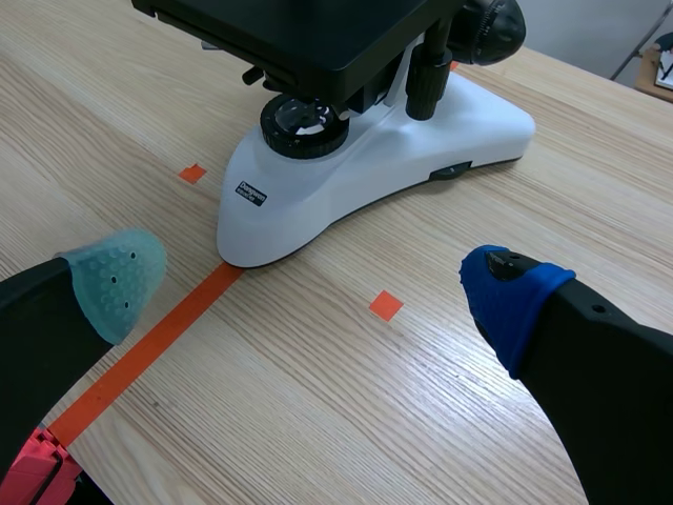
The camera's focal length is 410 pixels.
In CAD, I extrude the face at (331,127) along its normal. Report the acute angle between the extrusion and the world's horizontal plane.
Roughly 70°
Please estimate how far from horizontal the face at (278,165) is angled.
Roughly 32°
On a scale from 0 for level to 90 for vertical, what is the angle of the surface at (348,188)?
Roughly 85°
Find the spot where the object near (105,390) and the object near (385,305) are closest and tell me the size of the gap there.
Roughly 0.104 meters
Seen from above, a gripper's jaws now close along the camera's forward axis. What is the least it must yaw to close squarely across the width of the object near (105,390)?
Roughly 53°
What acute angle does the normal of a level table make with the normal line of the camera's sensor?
Roughly 32°
